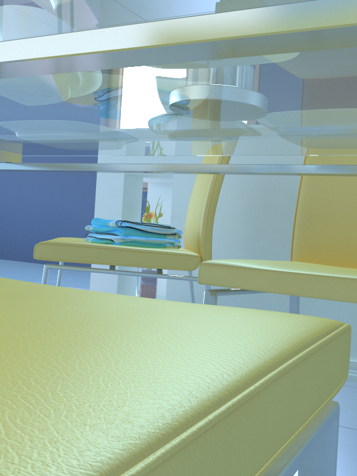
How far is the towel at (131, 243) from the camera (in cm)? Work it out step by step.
Edges: (84, 239), (179, 247)
Actual size ≈ 25.6 cm
Apparent size = √((179 - 84)² + (247 - 239)²) = 95 px
Focal length ≈ 550 px
Distance = focal length · actual size / apparent size = 550 · 25.6 / 95 = 148.2 cm
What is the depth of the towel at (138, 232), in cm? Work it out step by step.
Edges: (85, 228), (180, 235)
Actual size ≈ 25.6 cm
Apparent size = √((180 - 85)² + (235 - 228)²) = 95 px
Distance = focal length · actual size / apparent size = 550 · 25.6 / 95 = 148.2 cm
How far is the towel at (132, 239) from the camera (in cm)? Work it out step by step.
Edges: (86, 237), (179, 245)
Actual size ≈ 25.0 cm
Apparent size = √((179 - 86)² + (245 - 237)²) = 93 px
Distance = focal length · actual size / apparent size = 550 · 25.0 / 93 = 147.8 cm
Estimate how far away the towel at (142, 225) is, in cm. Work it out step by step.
Edges: (91, 220), (181, 231)
Actual size ≈ 24.2 cm
Apparent size = √((181 - 91)² + (231 - 220)²) = 91 px
Distance = focal length · actual size / apparent size = 550 · 24.2 / 91 = 146.3 cm
